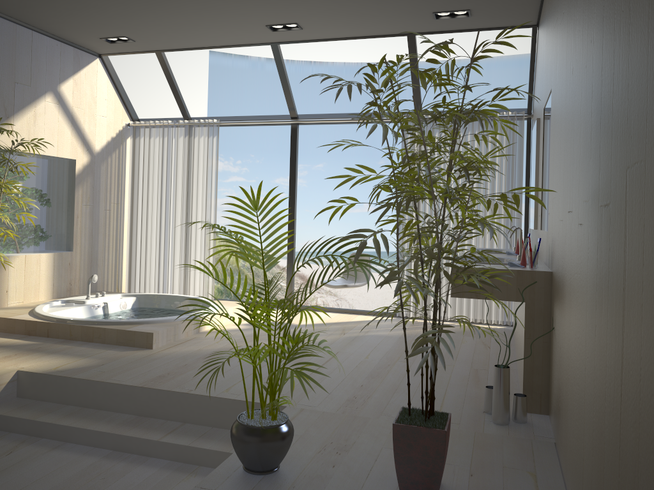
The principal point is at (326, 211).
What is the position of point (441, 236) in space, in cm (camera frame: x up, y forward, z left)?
(-10, 216, -44)

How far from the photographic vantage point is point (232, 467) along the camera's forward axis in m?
2.31

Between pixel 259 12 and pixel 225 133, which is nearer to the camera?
pixel 259 12

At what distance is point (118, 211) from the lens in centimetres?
663

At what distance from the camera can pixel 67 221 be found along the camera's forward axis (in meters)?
5.92

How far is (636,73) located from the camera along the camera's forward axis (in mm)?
1227

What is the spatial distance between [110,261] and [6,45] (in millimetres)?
2553

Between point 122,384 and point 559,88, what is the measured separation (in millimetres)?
2975

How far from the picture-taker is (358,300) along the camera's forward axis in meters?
16.4

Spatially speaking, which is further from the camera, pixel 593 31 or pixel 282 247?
pixel 282 247

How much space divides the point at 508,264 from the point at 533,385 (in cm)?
68

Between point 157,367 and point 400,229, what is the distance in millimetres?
2916

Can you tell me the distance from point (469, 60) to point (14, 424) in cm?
1477

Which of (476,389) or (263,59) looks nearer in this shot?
(476,389)

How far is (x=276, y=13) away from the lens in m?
4.82

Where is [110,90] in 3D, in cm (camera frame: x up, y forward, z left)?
(137, 644, 247)

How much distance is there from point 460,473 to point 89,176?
5.16 m

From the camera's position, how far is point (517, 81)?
15205 mm

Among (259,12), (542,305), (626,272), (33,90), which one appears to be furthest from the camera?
(33,90)

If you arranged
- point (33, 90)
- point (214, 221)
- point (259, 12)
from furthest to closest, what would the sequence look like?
point (214, 221) > point (33, 90) > point (259, 12)

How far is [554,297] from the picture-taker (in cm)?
292

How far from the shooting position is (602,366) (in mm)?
1531

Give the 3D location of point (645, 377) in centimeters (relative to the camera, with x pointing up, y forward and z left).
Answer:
(-32, 109, -61)
